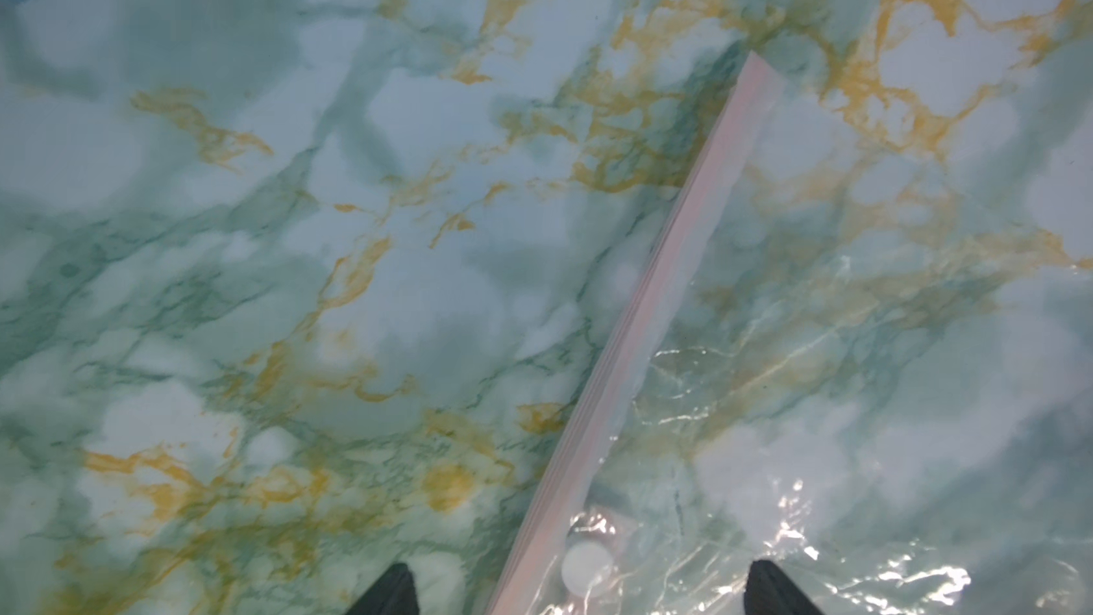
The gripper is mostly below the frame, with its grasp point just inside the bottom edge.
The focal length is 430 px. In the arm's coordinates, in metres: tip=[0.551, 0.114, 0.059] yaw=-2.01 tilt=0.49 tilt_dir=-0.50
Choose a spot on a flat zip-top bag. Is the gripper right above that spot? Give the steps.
Flat zip-top bag: at (799, 462)
Spot straight below the gripper: (567, 522)
Gap right in the image ≈ 0.072 m
Gap up in the image ≈ 0.017 m
Image right, in the arm's axes = (cos(yaw), sin(yaw)) = (cos(-2.01), sin(-2.01)) = (-0.425, -0.905)
Image up, in the arm's axes = (-sin(yaw), cos(yaw)) = (0.905, -0.425)
Move = gap right · image right + gap up · image up = 0.072 · (-0.425, -0.905) + 0.017 · (0.905, -0.425) = (-0.015, -0.072) m
Target = tip + move = (0.551, 0.114) + (-0.015, -0.072) = (0.536, 0.042) m
Length of the move = √((-0.015)² + (-0.072)²) = 0.074 m
Lined up (within 0.02 m)? 0.074 ≥ 0.02, so no
